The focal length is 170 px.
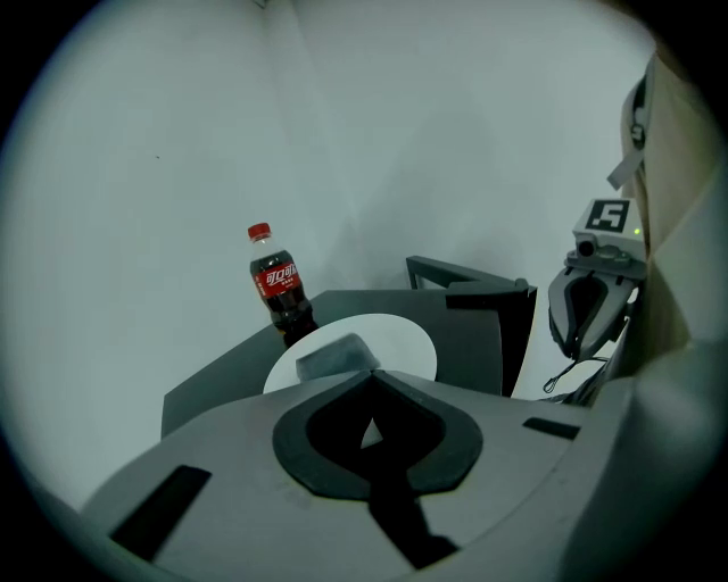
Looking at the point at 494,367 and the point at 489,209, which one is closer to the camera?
the point at 494,367

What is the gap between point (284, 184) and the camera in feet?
1.383

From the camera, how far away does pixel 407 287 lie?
589 millimetres

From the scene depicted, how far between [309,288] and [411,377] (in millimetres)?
501

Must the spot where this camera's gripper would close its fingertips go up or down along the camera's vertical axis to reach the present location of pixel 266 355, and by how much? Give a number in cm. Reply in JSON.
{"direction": "down", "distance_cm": 3.7}

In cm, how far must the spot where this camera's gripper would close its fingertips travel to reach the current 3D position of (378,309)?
13.3

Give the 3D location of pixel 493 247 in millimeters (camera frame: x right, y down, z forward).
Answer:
(395, -135, 461)

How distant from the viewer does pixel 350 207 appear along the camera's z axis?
1.741ft

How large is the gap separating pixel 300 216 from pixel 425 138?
449 millimetres

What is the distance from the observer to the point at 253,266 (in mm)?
185

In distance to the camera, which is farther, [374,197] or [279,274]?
[374,197]

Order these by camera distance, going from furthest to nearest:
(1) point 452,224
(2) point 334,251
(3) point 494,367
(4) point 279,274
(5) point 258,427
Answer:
1. (2) point 334,251
2. (1) point 452,224
3. (4) point 279,274
4. (3) point 494,367
5. (5) point 258,427

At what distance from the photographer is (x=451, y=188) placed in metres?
0.437

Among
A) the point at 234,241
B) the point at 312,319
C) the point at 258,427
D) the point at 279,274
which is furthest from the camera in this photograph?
the point at 234,241

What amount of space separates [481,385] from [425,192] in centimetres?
52.1

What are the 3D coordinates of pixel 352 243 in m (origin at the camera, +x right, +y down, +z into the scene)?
(-0.051, -0.159, 0.574)

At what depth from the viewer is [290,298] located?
0.208 metres

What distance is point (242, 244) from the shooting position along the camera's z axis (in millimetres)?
328

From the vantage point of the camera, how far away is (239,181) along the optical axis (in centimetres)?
30.8

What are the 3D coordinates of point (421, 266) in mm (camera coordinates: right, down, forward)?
(147, -64, 451)

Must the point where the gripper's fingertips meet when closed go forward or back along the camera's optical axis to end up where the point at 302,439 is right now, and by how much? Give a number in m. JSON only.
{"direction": "back", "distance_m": 0.065}

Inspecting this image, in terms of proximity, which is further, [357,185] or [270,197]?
[357,185]

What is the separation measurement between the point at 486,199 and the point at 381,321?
1.701ft

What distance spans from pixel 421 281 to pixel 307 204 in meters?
0.443

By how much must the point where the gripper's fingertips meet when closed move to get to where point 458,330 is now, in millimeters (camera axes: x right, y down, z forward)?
(84, -13, 48)

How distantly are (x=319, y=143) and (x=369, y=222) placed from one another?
0.320 metres

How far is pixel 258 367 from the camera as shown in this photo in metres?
0.188
